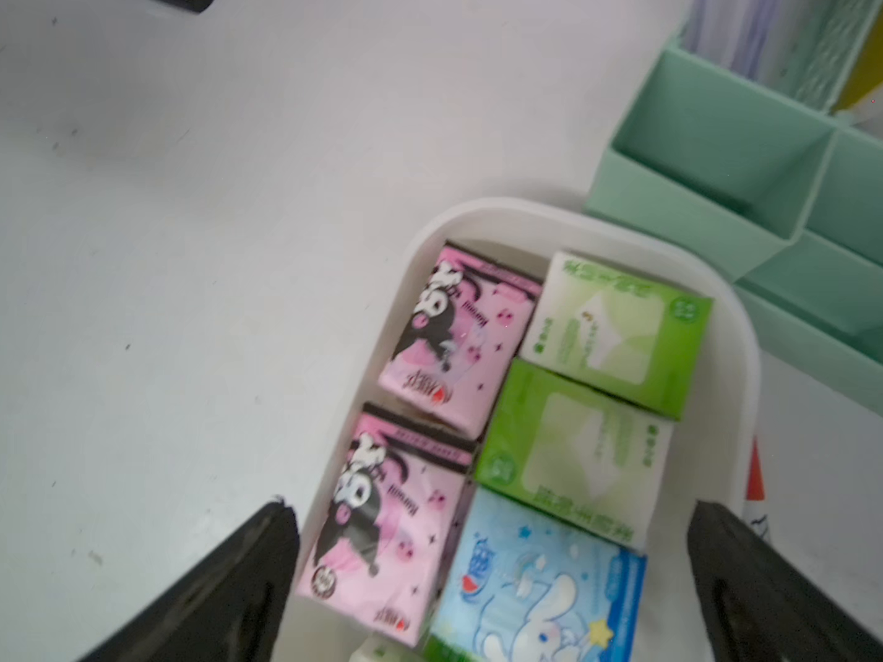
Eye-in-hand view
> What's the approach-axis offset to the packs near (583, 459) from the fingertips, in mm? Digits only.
59
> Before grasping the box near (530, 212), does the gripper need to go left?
nope
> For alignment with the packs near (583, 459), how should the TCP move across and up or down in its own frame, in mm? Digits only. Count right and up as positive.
40, -44
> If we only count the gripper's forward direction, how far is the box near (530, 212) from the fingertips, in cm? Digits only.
12.9
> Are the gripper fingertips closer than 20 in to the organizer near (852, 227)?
yep
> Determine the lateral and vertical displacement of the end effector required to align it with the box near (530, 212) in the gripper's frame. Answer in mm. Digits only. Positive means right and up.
22, 30
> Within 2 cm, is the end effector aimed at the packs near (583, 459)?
nope
